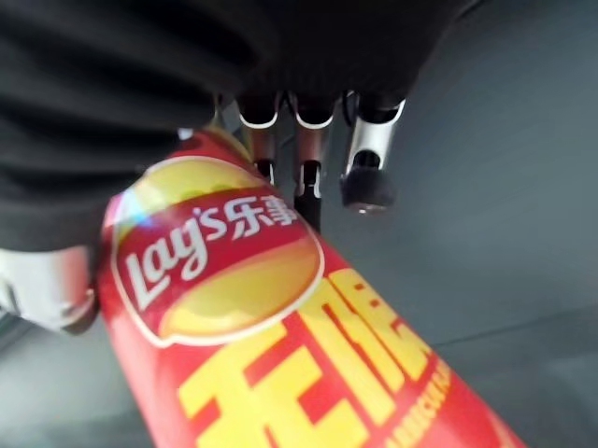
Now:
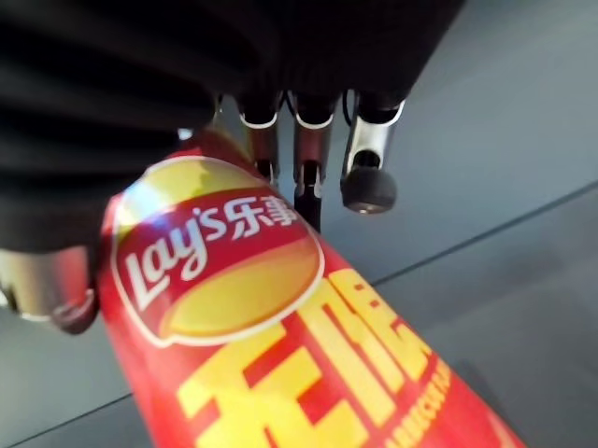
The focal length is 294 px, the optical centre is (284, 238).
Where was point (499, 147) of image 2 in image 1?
[508, 226]
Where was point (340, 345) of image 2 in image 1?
moved
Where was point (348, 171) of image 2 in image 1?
on the gripper
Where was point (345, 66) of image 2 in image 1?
on the gripper
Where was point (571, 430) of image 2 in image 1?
[518, 430]
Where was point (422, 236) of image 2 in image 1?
[437, 293]
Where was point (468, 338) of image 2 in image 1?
[461, 367]
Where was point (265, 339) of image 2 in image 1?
moved
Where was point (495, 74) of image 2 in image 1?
[519, 148]
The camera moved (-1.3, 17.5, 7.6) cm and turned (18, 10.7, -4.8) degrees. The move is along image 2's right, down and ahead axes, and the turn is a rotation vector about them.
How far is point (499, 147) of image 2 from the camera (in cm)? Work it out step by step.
In image 1: (508, 226)
Lens distortion: small
Corrected for the turn = (508, 226) rotated by (-18, -10.7, 4.8) degrees = (435, 332)
Shift in y = 332 - 147 = 185 px
Pixels from centre = 332 - 238 = 94 px
Depth = (focal length * move down - pixels from centre * move ahead) / shift = (294 * 17.5 - 94 * 7.6) / 185 = (5145 - 714.4) / 185 = 4430.6 / 185 = 23.9 cm
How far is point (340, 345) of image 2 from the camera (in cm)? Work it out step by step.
In image 1: it moved, so can't triangulate
Depth by eye ~ 6.2 cm
